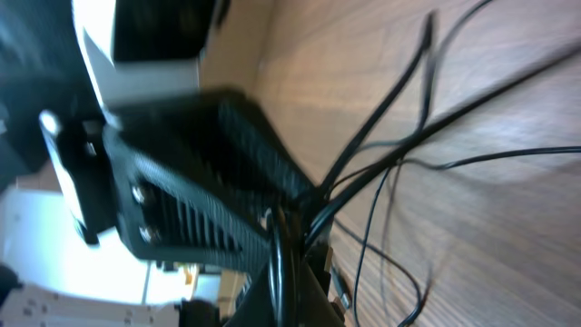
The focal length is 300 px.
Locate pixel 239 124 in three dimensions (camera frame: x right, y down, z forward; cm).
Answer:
(-2.3, -1.8, 14.0)

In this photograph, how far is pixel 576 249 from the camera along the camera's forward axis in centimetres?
15.5

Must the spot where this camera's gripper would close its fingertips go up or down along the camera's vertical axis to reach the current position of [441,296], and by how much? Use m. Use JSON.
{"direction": "down", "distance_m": 0.067}

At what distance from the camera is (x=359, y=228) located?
1.076 ft

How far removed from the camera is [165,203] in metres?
0.117

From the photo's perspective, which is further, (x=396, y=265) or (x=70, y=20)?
(x=396, y=265)

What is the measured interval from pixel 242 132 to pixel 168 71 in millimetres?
42

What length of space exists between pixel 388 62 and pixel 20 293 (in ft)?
1.595

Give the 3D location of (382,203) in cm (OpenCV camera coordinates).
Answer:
(9.7, 4.1, 29.9)

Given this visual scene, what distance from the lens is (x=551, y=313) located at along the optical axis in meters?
0.160

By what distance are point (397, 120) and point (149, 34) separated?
25.0 cm

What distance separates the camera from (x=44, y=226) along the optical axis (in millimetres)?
1975

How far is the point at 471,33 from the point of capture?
0.773ft

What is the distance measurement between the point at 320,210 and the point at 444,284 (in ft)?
0.545

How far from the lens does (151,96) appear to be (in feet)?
0.436

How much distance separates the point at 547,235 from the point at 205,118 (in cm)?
20.1

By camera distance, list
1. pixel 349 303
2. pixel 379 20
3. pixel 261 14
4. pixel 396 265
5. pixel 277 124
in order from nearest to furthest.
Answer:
pixel 396 265, pixel 349 303, pixel 379 20, pixel 277 124, pixel 261 14

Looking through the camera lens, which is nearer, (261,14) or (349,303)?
(349,303)

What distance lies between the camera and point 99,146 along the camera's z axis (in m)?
0.120

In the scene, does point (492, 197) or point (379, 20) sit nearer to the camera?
point (492, 197)

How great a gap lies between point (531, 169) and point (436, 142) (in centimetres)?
7.7

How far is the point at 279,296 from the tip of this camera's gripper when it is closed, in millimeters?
29

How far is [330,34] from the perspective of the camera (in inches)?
18.79

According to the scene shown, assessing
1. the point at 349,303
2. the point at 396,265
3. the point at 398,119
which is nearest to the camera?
the point at 396,265

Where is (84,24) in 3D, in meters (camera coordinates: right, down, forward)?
(-0.076, -0.052, 0.109)

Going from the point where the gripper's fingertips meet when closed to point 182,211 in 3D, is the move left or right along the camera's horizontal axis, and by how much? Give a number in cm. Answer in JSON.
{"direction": "left", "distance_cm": 4.1}

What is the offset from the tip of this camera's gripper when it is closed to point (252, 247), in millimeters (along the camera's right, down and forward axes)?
(-11, -6, 4)
